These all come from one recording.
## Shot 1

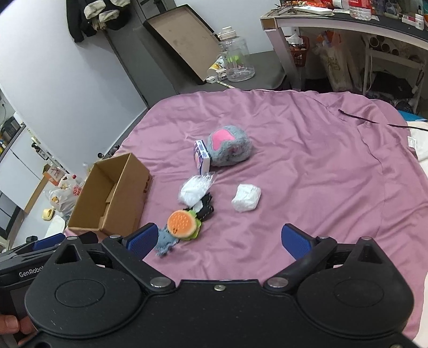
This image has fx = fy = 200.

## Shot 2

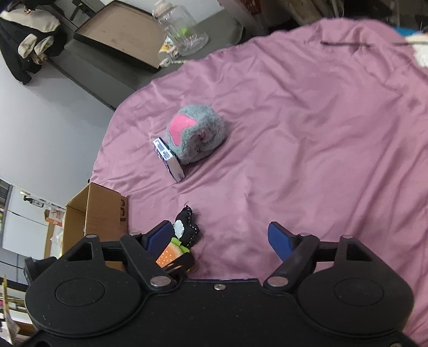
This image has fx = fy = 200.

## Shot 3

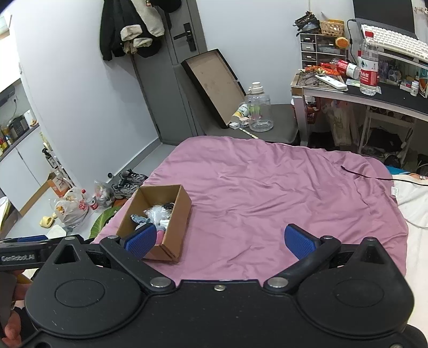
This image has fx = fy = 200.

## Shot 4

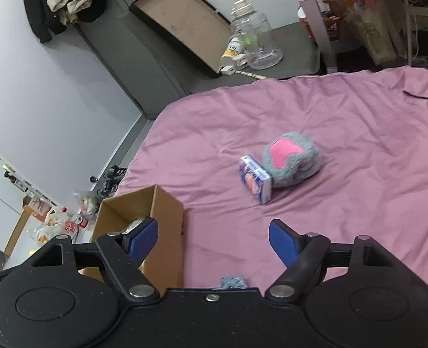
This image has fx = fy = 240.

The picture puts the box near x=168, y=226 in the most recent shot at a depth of 37.4 cm.
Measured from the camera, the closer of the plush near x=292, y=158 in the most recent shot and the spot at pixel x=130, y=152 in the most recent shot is the plush near x=292, y=158 in the most recent shot.
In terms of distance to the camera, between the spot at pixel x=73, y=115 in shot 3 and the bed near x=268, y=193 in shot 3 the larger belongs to the spot at pixel x=73, y=115 in shot 3.
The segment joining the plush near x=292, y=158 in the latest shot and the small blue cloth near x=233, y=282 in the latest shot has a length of 19.3 cm.
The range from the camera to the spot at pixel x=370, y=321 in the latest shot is 3.9 cm.
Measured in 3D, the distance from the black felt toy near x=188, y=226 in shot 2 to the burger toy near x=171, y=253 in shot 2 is 4.1 cm.
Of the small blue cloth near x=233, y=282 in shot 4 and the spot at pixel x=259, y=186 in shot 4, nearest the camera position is the small blue cloth near x=233, y=282 in shot 4.
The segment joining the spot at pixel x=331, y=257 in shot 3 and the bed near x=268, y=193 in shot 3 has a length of 50.6 cm.
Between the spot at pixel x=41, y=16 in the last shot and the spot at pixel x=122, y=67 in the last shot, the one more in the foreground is the spot at pixel x=41, y=16 in the last shot.
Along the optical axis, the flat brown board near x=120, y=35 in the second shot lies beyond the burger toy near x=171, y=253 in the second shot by 36.9 cm.
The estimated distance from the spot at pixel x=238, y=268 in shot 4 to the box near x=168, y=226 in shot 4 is 13.1 cm.
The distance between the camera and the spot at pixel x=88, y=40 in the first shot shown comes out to 103.3 cm.
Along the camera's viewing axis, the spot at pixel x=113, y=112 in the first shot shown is 145.5 cm out.
